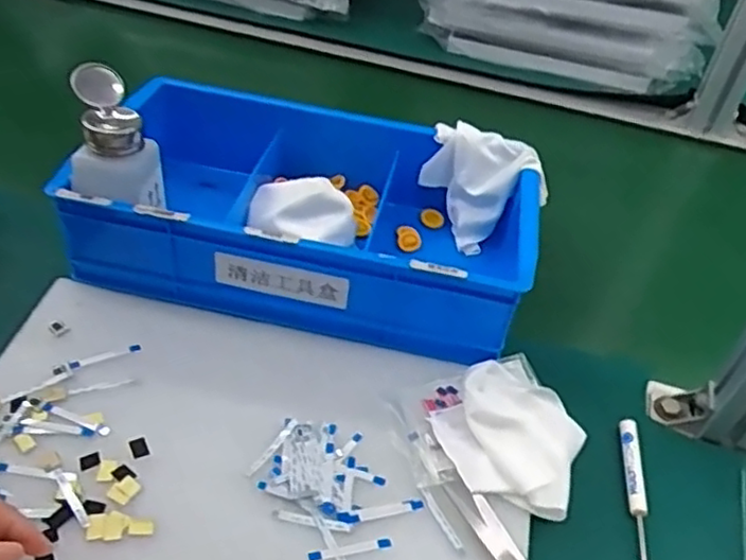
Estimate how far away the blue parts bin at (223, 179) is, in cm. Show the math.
Endpoints: (54, 173), (535, 274)
Real span: about 41.9 cm
Apparent span = sqrt((535 - 54)^2 + (274 - 173)^2) = 491 px
Focal length: about 710 px
Depth = focal length * real span / apparent span = 710 * 41.9 / 491 = 60.6 cm
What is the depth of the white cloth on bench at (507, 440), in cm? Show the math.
Endpoints: (428, 420), (569, 495)
Real span: about 10.9 cm
Apparent span = sqrt((569 - 428)^2 + (495 - 420)^2) = 160 px
Depth = focal length * real span / apparent span = 710 * 10.9 / 160 = 48.4 cm
